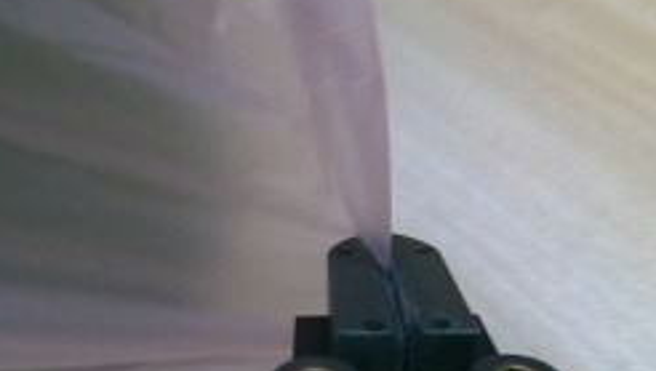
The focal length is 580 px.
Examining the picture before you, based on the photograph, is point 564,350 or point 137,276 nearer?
point 564,350

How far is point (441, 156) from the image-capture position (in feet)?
0.65

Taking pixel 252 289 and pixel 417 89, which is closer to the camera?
pixel 252 289

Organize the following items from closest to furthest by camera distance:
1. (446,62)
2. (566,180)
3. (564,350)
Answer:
1. (564,350)
2. (566,180)
3. (446,62)

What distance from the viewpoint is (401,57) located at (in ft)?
0.74

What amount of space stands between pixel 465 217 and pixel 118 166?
121 mm

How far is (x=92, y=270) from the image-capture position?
190 mm

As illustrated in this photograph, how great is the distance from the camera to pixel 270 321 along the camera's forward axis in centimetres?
17.4

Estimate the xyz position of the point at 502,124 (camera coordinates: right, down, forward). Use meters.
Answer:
(0.060, -0.021, 0.201)

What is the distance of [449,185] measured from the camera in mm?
191

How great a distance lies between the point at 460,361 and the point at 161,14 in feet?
0.66

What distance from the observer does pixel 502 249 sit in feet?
0.58

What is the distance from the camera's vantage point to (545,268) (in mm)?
171

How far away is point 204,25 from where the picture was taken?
0.24m

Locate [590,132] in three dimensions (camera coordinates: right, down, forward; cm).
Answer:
(8.7, -1.8, 19.5)

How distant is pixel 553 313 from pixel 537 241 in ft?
0.08

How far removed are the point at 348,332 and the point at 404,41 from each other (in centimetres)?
17.1

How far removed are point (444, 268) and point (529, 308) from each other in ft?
0.26

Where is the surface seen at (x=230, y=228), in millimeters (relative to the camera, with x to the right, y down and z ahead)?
(-32, 14, 190)

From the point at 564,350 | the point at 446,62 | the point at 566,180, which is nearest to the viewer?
the point at 564,350

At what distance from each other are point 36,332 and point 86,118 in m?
0.08

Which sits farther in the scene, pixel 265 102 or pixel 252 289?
pixel 265 102

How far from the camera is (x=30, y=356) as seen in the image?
17.7 cm
